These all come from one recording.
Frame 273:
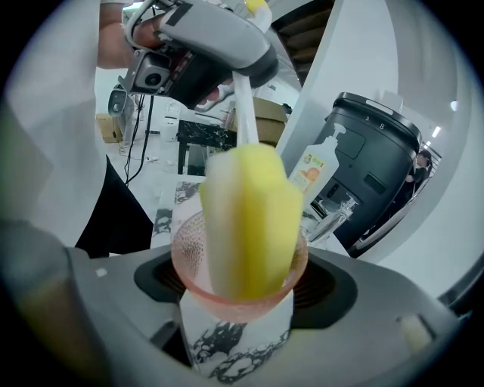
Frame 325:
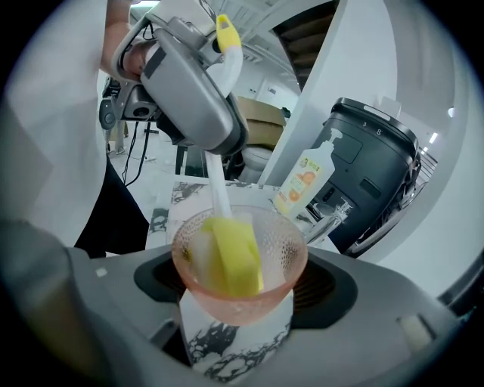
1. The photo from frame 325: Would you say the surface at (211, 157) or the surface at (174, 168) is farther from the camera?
the surface at (174, 168)
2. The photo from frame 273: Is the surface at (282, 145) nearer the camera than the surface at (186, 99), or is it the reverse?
the surface at (186, 99)
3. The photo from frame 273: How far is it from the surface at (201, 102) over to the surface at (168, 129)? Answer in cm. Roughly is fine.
approx. 298 centimeters
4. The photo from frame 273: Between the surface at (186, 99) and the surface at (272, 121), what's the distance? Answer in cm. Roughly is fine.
approx. 118 centimeters
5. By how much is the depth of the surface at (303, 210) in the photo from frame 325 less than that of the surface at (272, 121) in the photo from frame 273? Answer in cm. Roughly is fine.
67 centimeters
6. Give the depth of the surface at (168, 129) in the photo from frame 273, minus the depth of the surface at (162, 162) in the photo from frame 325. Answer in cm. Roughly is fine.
55 centimeters
